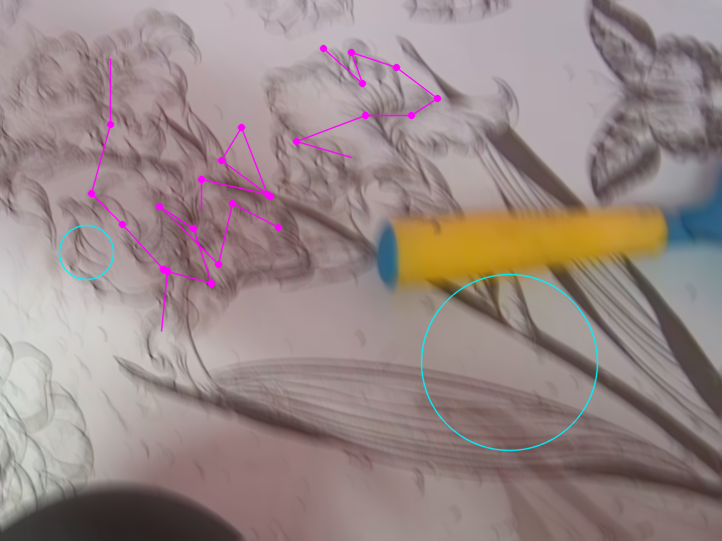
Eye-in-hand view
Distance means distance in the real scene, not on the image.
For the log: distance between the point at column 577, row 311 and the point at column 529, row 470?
around 6.5 cm
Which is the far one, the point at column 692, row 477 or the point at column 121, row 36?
the point at column 121, row 36
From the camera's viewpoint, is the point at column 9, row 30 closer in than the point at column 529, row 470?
no
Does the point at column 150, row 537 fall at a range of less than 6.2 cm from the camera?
no
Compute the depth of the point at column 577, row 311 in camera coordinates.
around 29.0 cm
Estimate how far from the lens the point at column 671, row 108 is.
around 33.2 cm
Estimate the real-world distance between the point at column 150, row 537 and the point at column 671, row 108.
around 28.5 cm
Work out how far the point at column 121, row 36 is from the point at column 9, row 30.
around 6.3 cm
